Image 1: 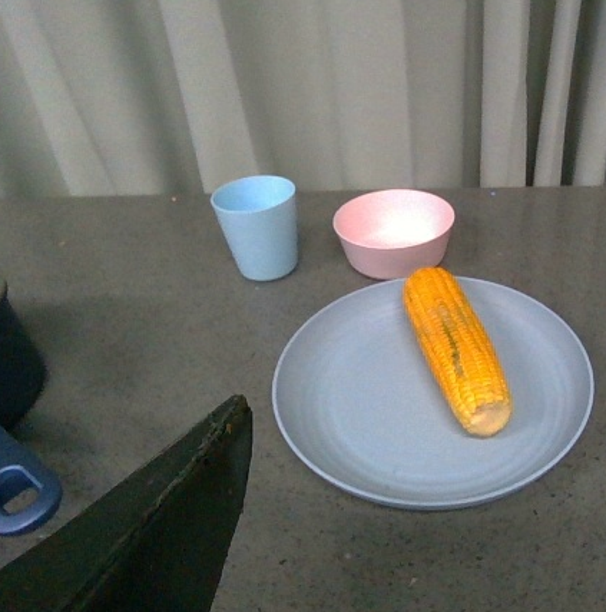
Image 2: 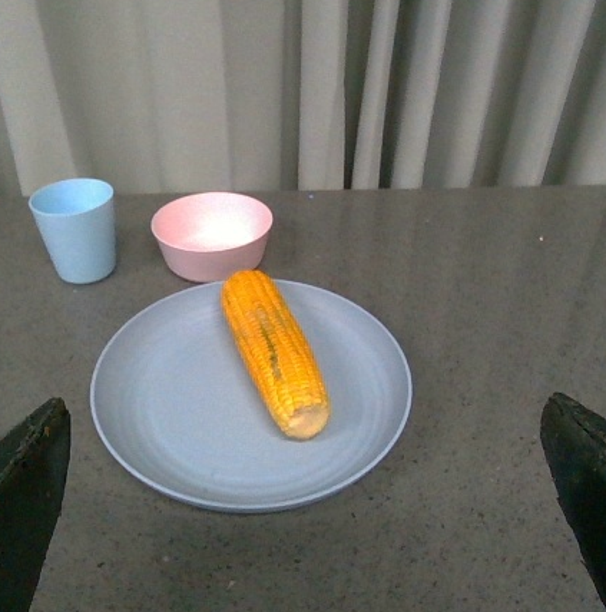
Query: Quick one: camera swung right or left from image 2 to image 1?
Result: left
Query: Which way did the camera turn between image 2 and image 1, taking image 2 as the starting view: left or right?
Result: left
